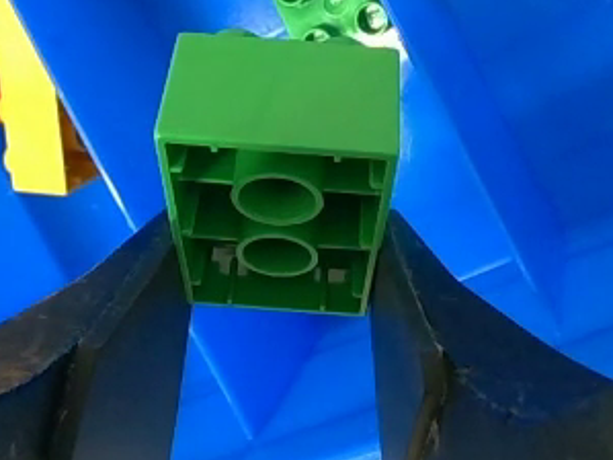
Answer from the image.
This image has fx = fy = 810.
- distance the surface at (251,327) to the surface at (193,165): 11.4 centimetres
- the surface at (392,85) observed depth: 10.9 centimetres
- the surface at (255,385) camera distance: 21.6 centimetres
